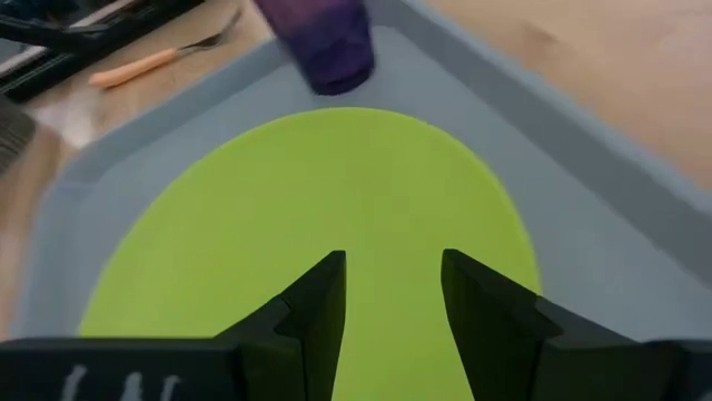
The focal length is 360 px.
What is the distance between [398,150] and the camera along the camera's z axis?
0.220 meters

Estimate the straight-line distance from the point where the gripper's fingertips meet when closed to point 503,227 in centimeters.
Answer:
8.3

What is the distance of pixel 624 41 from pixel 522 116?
94 mm

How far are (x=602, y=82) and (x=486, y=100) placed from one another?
0.067 meters

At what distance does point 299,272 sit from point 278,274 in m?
0.014

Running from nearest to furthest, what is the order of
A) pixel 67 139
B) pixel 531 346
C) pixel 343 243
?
pixel 531 346
pixel 343 243
pixel 67 139

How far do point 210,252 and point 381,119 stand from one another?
0.457 ft

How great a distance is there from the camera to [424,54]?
0.279 m

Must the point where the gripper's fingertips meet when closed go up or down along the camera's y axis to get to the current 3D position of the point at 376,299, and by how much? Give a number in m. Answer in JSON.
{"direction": "down", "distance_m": 0.030}

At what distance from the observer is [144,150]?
1.066 feet

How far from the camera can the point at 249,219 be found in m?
0.239

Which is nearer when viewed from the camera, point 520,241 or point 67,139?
point 520,241

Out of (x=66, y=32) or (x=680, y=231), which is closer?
(x=680, y=231)

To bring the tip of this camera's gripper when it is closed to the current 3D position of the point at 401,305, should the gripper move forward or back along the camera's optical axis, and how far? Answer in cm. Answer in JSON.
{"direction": "forward", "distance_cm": 6.9}

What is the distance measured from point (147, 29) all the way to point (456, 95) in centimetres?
44.2

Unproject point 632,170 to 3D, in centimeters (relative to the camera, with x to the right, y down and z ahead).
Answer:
(12.5, -1.5, 16.3)

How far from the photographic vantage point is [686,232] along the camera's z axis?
149 millimetres

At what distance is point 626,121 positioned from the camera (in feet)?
0.649

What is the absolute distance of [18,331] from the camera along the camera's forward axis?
0.223 meters

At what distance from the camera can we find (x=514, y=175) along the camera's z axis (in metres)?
0.200

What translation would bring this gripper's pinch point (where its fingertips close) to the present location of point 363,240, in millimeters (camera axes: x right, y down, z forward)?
(-7, 2, 96)

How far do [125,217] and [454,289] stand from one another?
284mm

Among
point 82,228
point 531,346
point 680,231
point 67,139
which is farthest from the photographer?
point 67,139

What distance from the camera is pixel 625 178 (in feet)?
0.544

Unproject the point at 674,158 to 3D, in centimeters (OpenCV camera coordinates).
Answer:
(15.9, -2.2, 17.9)

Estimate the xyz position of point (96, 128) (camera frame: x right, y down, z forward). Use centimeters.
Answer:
(-27.8, -7.9, 38.0)

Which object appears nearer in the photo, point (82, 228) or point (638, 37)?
point (638, 37)
